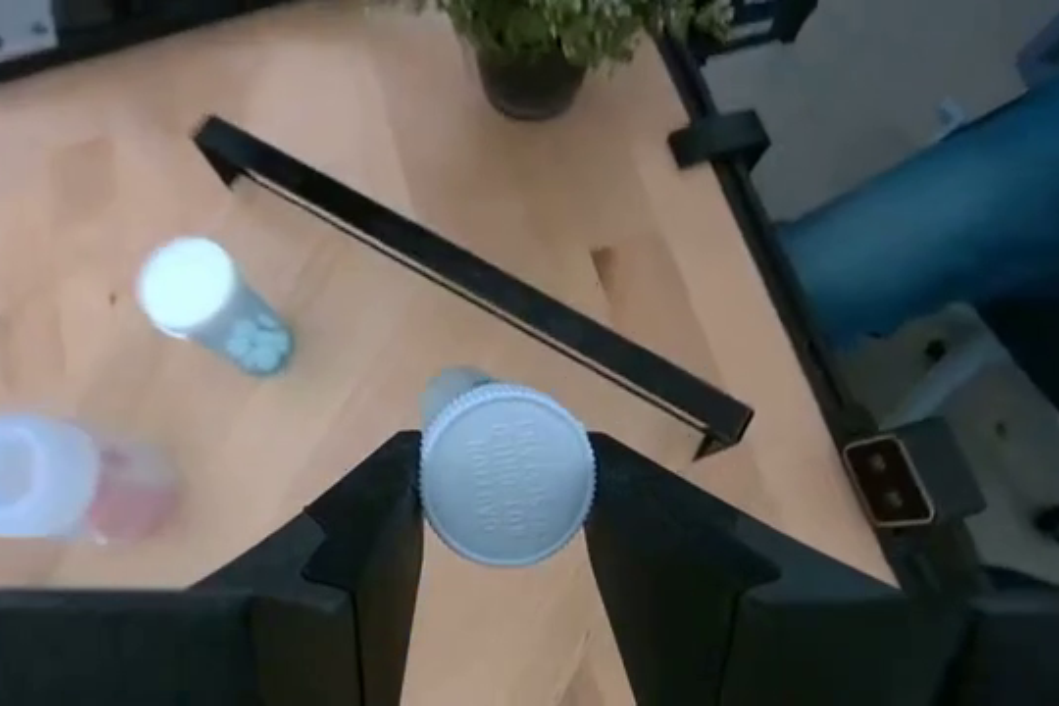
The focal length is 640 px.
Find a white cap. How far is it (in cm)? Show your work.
Pixel: (508, 473)
Edges: (507, 385), (507, 565)
Span in the image = 565 - 385 = 180 px
True span ~ 2.9 cm
Depth = focal length * true span / span in the image = 640 * 2.9 / 180 = 10.3 cm
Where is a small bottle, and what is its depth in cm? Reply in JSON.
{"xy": [202, 306], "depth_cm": 17.0}
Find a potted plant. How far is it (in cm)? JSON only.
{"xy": [544, 40], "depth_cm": 28.1}
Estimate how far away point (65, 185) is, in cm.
42.7
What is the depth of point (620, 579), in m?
0.09
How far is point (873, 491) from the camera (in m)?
0.32
